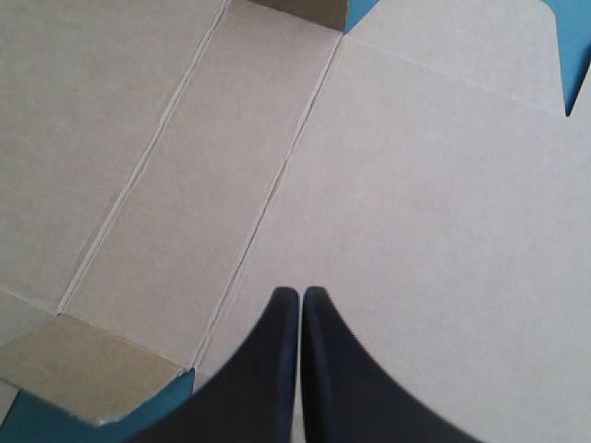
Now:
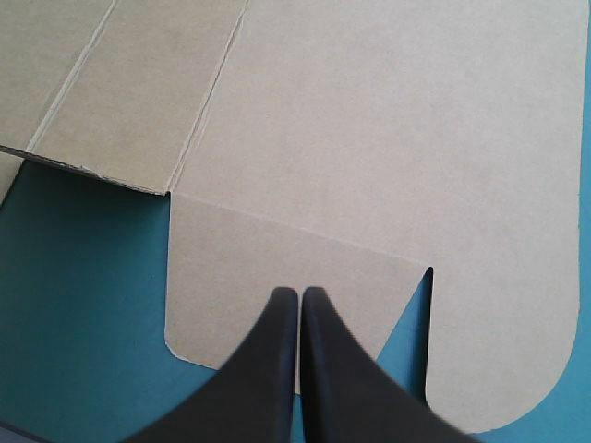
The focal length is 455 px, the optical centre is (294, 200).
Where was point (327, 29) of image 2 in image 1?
[378, 181]
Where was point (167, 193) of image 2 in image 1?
[192, 369]
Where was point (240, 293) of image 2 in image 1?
out of view
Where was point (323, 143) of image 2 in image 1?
[357, 321]
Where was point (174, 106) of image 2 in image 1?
[207, 264]
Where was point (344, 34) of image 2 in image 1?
[396, 188]
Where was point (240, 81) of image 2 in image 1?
[278, 239]
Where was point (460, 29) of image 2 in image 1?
[528, 189]
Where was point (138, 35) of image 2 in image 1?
[178, 177]
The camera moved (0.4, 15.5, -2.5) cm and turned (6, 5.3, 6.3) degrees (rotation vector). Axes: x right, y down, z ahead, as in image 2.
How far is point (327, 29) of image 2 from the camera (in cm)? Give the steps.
In image 1: (378, 181)
Lens distortion: small
With the camera's turn undone = (378, 181) rotated by (-6, -5.3, -6.3) degrees = (335, 222)
Parallax in y = 222 - 29 = 193 px
Pixels from centre = 222 - 200 = 22 px
Depth = (focal length × move down - pixels from centre × move ahead) / parallax = (455 × 15.5 - 22 × (-2.5)) / 193 = (7052.5 - (-55)) / 193 = 7107.5 / 193 = 36.8 cm
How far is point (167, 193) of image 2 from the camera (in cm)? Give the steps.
In image 1: (192, 369)
Lens distortion: small
With the camera's turn undone = (192, 369) rotated by (-6, -5.3, -6.3) degrees = (164, 444)
Parallax in y = 444 - 193 = 251 px
Pixels from centre = 444 - 200 = 244 px
Depth = (focal length × move down - pixels from centre × move ahead) / parallax = (455 × 15.5 - 244 × (-2.5)) / 251 = (7052.5 - (-610)) / 251 = 7662.5 / 251 = 30.5 cm
